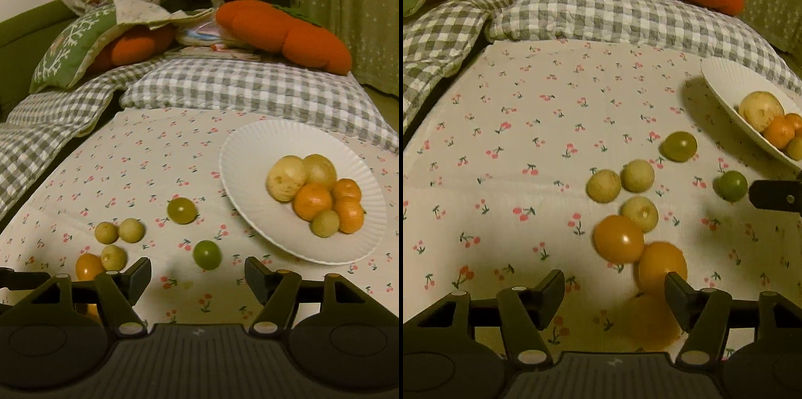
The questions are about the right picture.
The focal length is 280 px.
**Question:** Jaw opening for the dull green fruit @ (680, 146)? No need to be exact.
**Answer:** 3 cm

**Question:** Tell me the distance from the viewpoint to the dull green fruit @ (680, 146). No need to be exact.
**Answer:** 24 cm

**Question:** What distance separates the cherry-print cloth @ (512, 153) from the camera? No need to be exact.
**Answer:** 23 cm

